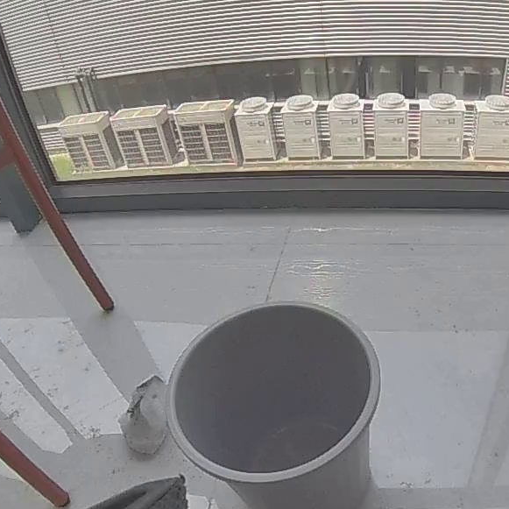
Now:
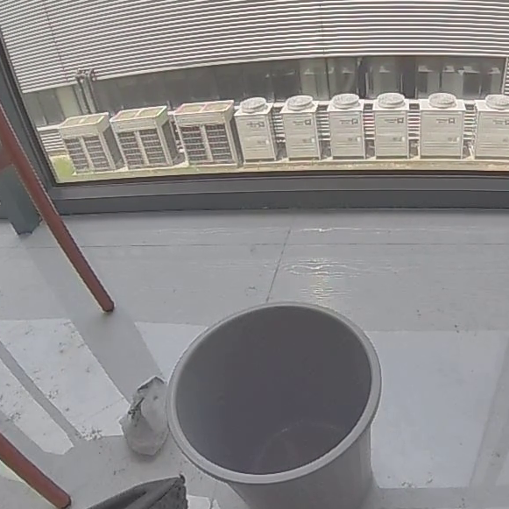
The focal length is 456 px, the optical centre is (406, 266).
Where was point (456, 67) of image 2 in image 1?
[456, 67]
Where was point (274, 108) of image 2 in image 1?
[274, 107]
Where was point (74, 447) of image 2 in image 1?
[73, 445]
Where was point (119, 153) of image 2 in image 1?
[119, 152]
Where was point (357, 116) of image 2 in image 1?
[356, 116]
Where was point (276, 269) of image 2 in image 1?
[275, 268]
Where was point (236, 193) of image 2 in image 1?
[235, 192]
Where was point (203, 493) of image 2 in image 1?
[202, 492]
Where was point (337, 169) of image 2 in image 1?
[337, 169]
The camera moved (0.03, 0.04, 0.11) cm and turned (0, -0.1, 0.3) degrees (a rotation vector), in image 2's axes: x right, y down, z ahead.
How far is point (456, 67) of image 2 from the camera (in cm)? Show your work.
Same point in image 1: (456, 67)
Lens distortion: too large to triangulate
Depth: about 95.1 cm
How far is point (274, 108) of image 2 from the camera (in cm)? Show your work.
Same point in image 1: (274, 107)
Lens distortion: too large to triangulate
Depth: about 100.6 cm
